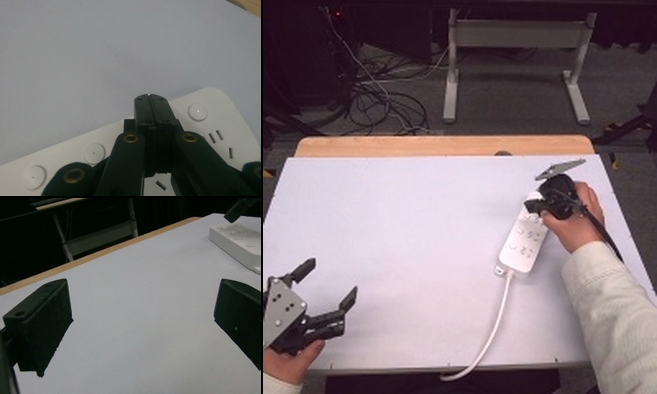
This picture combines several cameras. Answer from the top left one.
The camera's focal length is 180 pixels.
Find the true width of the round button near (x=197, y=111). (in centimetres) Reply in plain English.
1.5 cm or so.
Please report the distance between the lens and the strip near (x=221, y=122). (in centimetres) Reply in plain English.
That's 13.5 cm.
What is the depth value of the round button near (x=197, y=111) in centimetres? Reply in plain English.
I'd estimate 13.7 cm.
